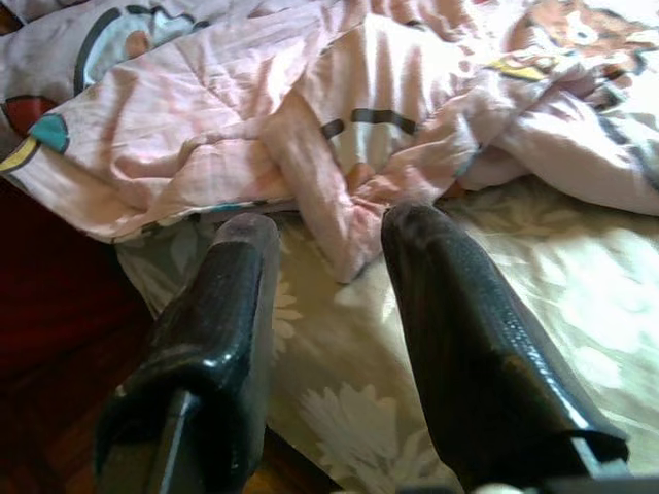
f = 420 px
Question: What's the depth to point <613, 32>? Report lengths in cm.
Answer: 56.8

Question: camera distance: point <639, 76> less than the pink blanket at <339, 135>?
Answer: no

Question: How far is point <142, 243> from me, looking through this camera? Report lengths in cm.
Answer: 42.4

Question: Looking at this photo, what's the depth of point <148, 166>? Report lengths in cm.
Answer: 38.4

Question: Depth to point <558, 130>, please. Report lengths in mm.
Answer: 334

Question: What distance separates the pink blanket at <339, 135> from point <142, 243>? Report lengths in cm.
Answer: 24.0

